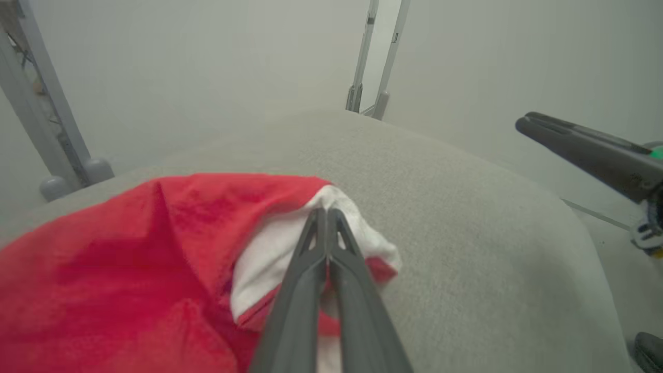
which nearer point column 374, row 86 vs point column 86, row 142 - Point column 86, row 142.
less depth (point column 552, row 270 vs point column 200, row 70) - Point column 552, row 270.
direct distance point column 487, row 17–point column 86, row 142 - 99cm.
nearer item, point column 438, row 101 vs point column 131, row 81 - Point column 131, row 81.
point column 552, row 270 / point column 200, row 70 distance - 70cm.
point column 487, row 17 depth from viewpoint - 68cm.
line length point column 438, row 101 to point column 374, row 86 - 28cm.
